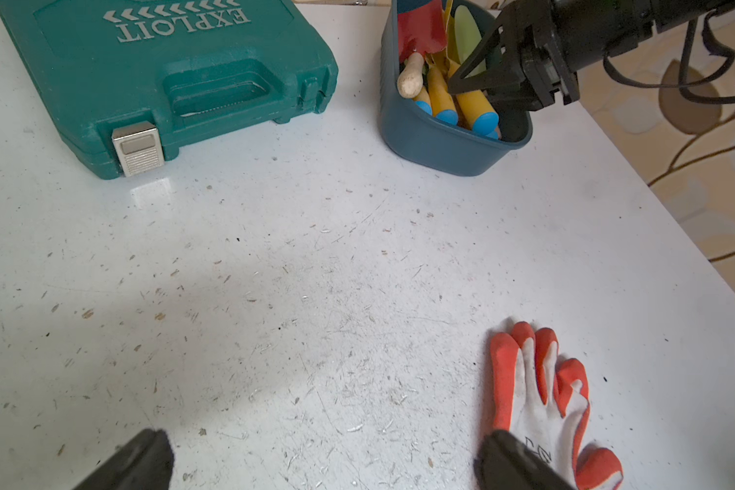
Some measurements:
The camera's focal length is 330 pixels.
Operator: The storage box at x=165, y=56, left or right of the fingertips, and how much?
Robot: Left: 12.9 centimeters.
Operator: how far do the fingers have to go forward to get to the red shovel at x=422, y=35
Robot: Roughly 38.8 centimeters.
Operator: What lateral correction lines the TCP up with the red shovel at x=422, y=35?
Robot: Right: 11.4 centimeters.
Operator: So how far away from us is the storage box at x=165, y=56 in this picture?
Robot: Roughly 26.5 centimeters.
